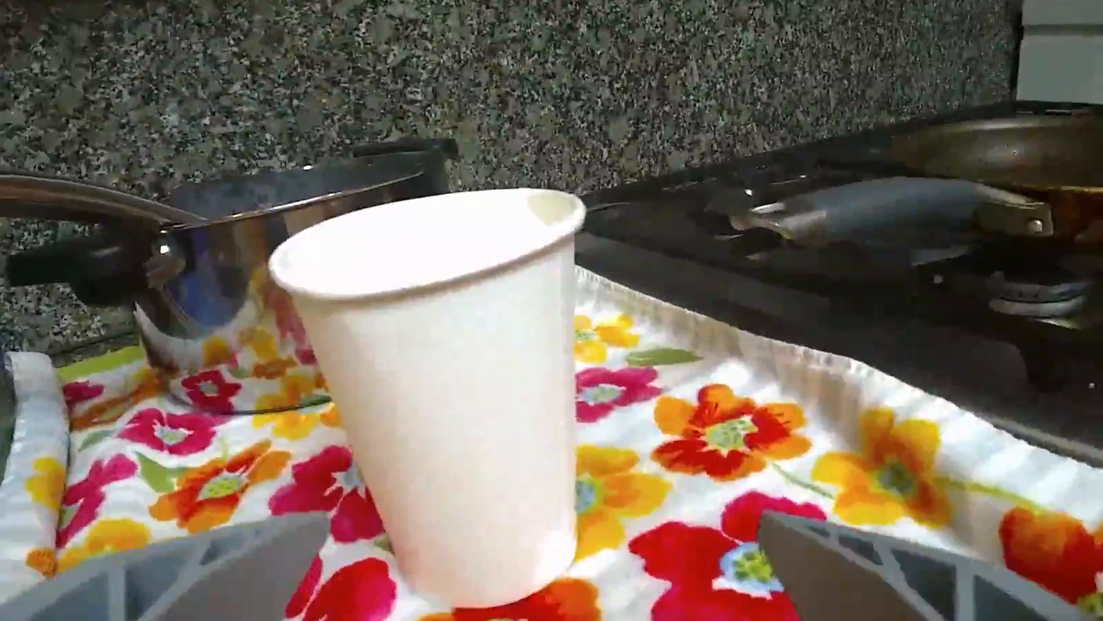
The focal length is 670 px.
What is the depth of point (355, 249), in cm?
19.4
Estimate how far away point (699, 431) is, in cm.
26.6
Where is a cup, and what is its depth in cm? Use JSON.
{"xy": [433, 306], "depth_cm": 14.6}
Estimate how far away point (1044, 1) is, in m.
0.937
